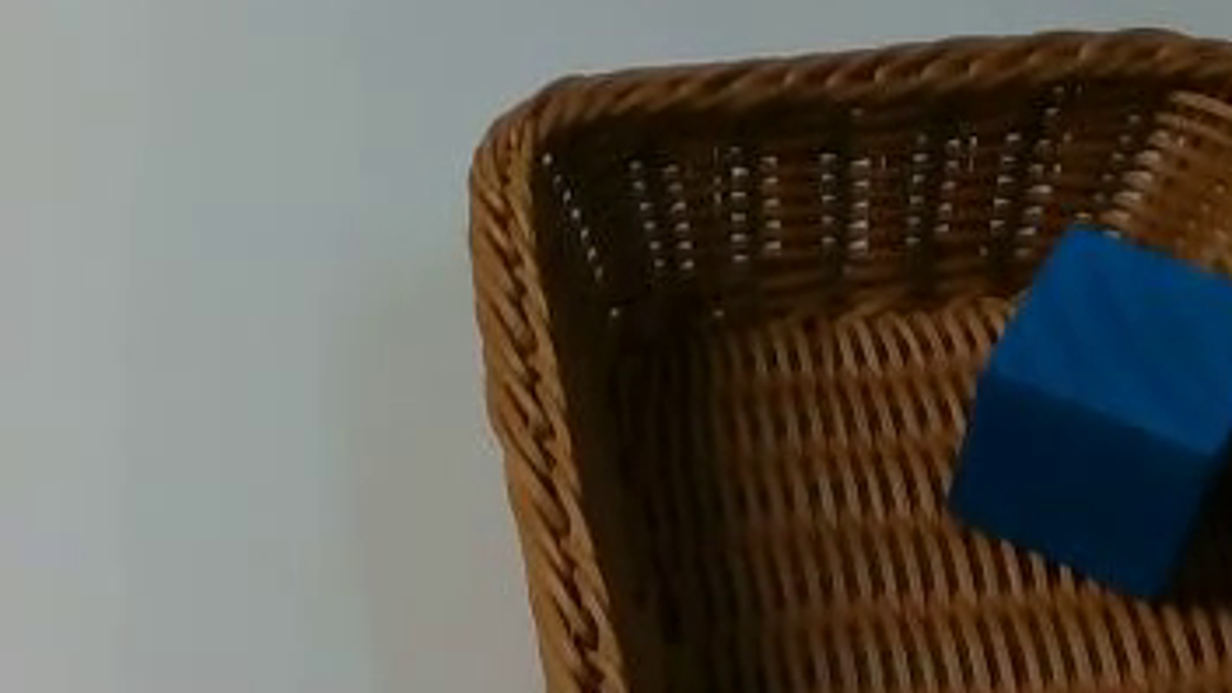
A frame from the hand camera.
- Quick one: depth of the blue cube @ (1118, 411)?
(a) 0.696 meters
(b) 0.439 meters
(c) 0.277 meters
(d) 1.103 meters
- b
- What width must the gripper clear to close on the blue cube @ (1118, 411)?
(a) 0.071 meters
(b) 0.026 meters
(c) 0.036 meters
(d) 0.051 meters
- d
